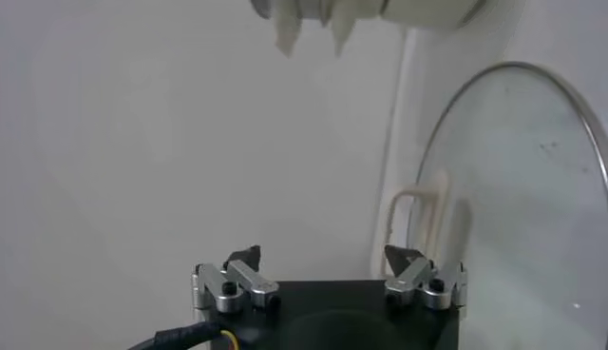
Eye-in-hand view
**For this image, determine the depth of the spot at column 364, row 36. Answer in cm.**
61.6 cm

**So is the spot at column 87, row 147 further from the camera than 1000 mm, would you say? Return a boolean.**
False

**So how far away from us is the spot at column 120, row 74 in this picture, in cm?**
64.4 cm

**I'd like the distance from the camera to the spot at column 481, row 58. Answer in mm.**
276 mm

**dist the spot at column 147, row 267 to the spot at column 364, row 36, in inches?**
27.9 in

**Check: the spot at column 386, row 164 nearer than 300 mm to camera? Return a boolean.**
False

